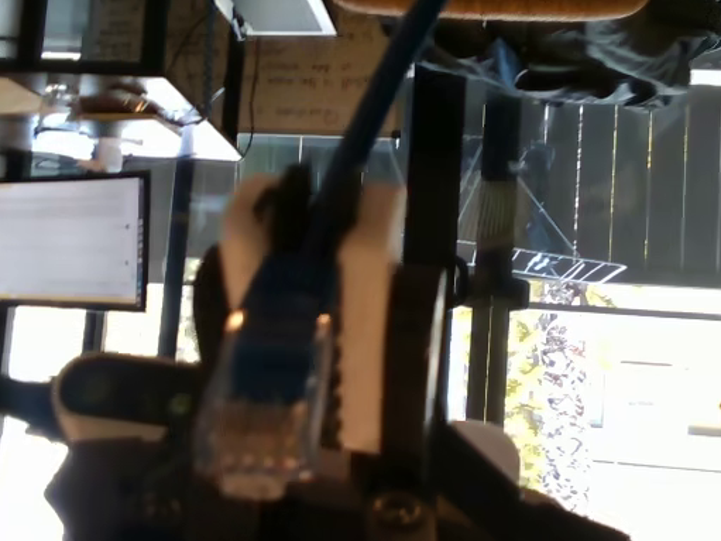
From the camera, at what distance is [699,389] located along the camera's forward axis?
2.889m

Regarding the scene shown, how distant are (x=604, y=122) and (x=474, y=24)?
1065mm

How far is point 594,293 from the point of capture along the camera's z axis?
111.02 inches

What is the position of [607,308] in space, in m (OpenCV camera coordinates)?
(0.800, 0.124, 2.813)

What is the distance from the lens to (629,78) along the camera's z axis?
1.934 metres

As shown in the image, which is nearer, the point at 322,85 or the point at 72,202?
the point at 72,202

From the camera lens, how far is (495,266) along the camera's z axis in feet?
8.394

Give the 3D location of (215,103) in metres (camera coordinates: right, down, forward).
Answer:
(-0.336, -0.385, 1.993)

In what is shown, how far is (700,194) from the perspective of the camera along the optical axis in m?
2.717

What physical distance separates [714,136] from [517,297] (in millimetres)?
807

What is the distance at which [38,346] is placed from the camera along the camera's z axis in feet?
8.633

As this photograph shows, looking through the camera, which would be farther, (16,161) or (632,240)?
(632,240)

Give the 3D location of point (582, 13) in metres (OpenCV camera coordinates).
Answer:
(0.325, -0.377, 1.289)

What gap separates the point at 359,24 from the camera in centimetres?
235.9

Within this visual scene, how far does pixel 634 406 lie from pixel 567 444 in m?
0.253

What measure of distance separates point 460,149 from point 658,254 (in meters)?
0.785

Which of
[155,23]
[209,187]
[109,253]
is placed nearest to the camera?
[155,23]

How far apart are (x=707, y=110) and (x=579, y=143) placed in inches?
15.76

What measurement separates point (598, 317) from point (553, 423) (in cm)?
38.8

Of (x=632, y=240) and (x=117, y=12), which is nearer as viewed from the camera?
(x=117, y=12)

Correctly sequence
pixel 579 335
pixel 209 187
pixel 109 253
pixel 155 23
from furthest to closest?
1. pixel 579 335
2. pixel 209 187
3. pixel 109 253
4. pixel 155 23

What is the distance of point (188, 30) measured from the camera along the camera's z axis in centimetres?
187.1

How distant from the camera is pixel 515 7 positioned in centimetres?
125.8
